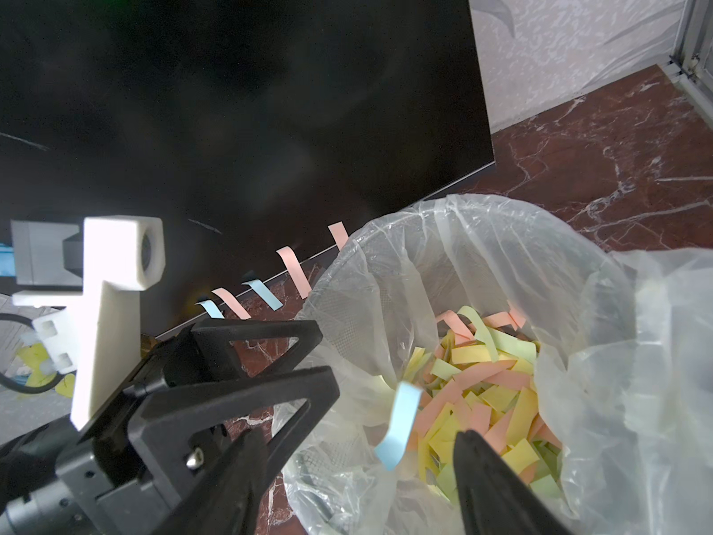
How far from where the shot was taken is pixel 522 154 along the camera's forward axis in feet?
1.786

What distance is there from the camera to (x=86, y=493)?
111 mm

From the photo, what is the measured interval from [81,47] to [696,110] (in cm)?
71.7

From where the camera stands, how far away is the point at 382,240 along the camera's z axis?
27.3cm

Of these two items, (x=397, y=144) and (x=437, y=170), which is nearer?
(x=397, y=144)

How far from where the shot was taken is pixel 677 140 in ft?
1.396

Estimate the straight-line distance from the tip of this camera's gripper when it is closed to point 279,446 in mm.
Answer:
60

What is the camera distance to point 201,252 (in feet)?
1.291

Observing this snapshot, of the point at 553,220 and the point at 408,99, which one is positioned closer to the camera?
the point at 553,220

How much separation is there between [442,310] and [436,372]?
2.79 inches

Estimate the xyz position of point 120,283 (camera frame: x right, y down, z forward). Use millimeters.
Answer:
(-103, 7, 131)

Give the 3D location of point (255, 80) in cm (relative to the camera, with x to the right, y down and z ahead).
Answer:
(-8.2, -14.1, 24.2)

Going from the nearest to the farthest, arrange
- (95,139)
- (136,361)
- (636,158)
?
(136,361), (95,139), (636,158)

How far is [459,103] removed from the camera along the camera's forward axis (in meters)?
0.285

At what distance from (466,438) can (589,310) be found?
124 millimetres

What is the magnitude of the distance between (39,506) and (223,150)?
10.03 inches

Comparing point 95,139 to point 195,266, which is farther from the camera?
point 195,266

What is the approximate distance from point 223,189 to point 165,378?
0.738 feet

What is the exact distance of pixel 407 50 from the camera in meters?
0.242

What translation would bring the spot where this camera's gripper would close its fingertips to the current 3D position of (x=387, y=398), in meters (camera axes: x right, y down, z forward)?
(0.031, 0.075, 0.215)

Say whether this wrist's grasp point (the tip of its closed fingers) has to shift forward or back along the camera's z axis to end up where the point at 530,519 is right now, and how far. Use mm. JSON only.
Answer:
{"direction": "back", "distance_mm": 36}

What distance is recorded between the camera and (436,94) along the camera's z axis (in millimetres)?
275

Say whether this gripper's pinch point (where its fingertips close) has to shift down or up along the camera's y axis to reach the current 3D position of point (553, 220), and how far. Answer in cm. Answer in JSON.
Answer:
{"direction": "up", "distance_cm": 8.0}

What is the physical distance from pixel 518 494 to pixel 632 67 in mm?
723

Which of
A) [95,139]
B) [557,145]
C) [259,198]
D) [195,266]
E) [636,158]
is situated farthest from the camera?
[557,145]

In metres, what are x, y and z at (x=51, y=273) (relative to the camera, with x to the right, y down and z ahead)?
(-0.124, 0.002, 0.122)

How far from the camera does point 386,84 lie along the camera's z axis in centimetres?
26.1
